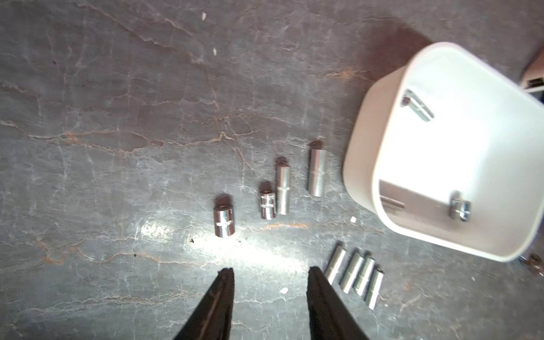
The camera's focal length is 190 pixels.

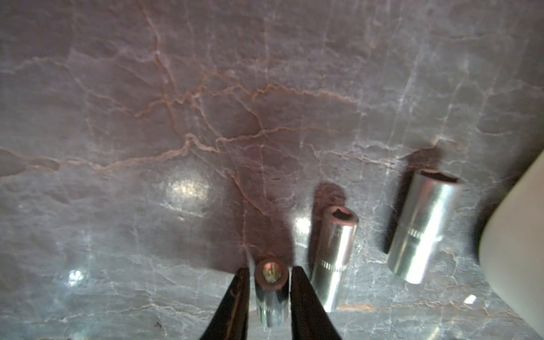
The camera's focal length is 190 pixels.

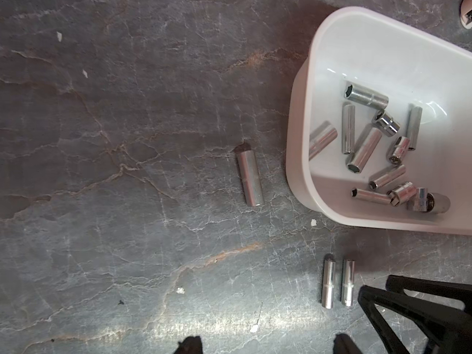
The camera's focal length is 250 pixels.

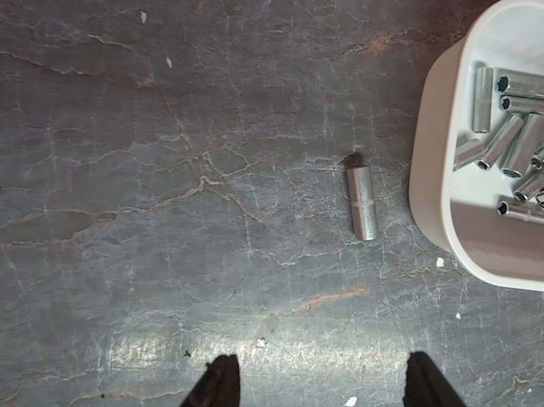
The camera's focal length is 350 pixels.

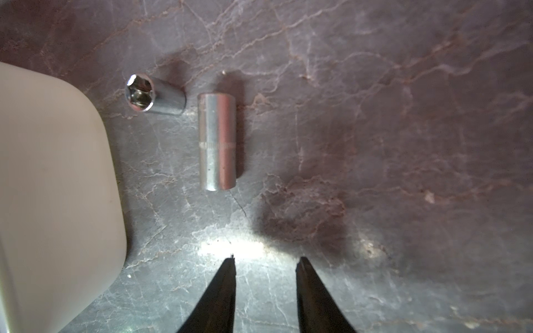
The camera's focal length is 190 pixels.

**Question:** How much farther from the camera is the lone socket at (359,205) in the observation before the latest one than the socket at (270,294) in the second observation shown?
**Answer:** 15.2 centimetres.

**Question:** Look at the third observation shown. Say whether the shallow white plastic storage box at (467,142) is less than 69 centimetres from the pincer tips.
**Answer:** Yes.

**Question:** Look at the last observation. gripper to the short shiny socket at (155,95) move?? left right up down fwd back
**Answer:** Left 5.4 centimetres; up 7.5 centimetres; forward 3.4 centimetres.

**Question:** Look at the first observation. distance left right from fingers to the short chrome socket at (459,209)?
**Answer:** Right 26.6 centimetres.

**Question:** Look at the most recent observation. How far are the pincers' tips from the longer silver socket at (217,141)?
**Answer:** 6.6 centimetres.

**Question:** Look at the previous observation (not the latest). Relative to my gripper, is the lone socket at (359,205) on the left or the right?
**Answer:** Right.

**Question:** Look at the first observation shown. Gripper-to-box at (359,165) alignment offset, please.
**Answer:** Right 8.6 centimetres; up 0.7 centimetres.

